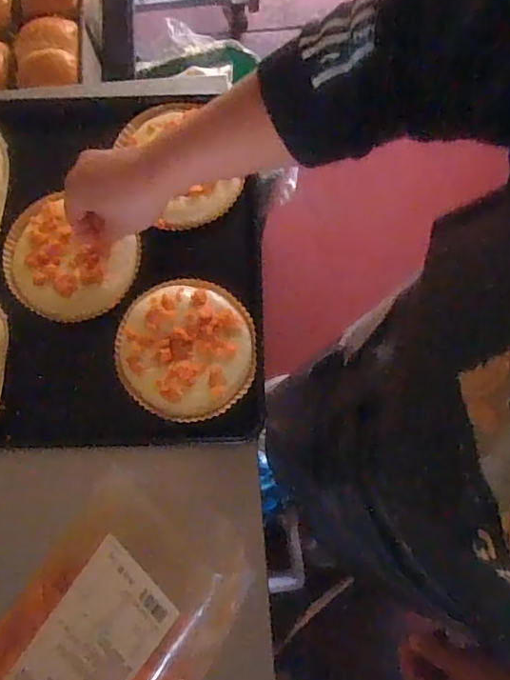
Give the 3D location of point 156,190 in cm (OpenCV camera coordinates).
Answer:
(-9.1, -12.9, 47.3)

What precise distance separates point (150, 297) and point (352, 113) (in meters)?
0.280

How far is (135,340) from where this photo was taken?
57.2 centimetres

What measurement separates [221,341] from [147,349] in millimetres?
80

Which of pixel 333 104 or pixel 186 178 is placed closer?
pixel 333 104

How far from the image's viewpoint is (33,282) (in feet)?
1.901

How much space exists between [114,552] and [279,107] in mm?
398

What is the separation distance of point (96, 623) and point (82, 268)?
0.358m

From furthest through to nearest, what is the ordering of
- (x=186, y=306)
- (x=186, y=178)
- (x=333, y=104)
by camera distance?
(x=186, y=306)
(x=186, y=178)
(x=333, y=104)

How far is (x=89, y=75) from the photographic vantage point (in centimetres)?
93.7

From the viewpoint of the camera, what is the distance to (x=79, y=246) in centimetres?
58.5

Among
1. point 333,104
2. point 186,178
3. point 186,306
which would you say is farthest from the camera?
point 186,306

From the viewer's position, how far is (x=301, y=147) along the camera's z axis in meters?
0.446

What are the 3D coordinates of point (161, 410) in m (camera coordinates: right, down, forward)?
(-0.104, 0.077, 0.560)

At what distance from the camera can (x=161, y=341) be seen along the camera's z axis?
569mm

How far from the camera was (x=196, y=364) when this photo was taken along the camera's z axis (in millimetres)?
567

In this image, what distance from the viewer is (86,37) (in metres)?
0.920

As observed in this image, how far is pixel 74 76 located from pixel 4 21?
0.166 m

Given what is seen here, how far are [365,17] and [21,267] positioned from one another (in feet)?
1.370

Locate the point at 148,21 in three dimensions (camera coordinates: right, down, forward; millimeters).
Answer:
(-334, -954, 1644)

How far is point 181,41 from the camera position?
117.4cm

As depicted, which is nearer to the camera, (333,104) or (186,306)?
(333,104)
